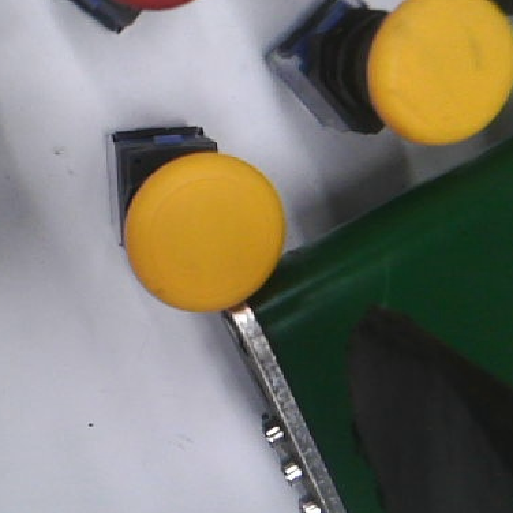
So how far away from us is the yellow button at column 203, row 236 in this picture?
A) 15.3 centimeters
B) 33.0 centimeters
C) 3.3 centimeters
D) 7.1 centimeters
A
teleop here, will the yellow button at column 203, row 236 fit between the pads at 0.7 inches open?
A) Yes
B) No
B
